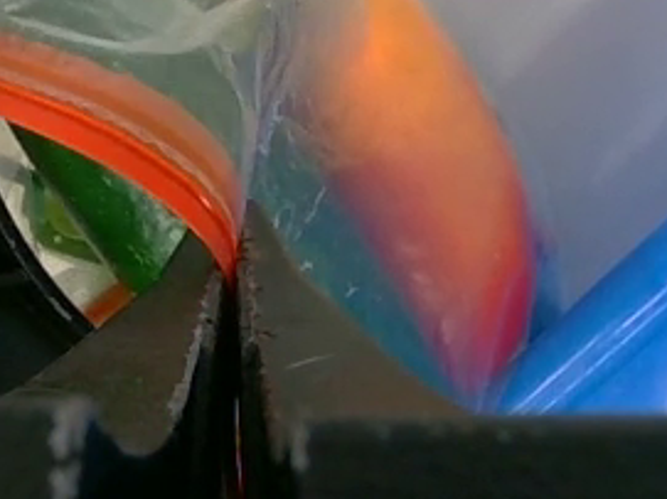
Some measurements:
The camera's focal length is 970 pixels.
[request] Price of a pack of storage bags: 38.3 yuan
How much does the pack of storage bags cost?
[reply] 38.3 yuan
[request] Does the camera see the surface at (11, 261) from a shorter distance than the surface at (646, 180)? Answer yes or no.
[reply] yes
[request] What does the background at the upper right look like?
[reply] It is a plain, blurry, greyish-lavender surface.
[request] Relative to the camera, is the surface at (84, 382) farther off than the red-orange zipper at pixel (77, 97)? Answer yes or no.
[reply] no
[request] Depth of the surface at (271, 274) from the viewer (centimetres)? Round it. Digits only.
[reply] 13
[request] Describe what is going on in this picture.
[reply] A dark two-fingered gripper is pinching the edge of a clear plastic bag with a bright red-orange strip along it. A smooth object that fades from orange to red shows through the plastic. Something green is on the left and a shiny blue object is at the lower right.
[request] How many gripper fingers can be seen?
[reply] Two
[request] How far are the surface at (646, 180) and the red-orange zipper at pixel (77, 97) from each other (centimetres)? Round it. Digits only.
[reply] 26
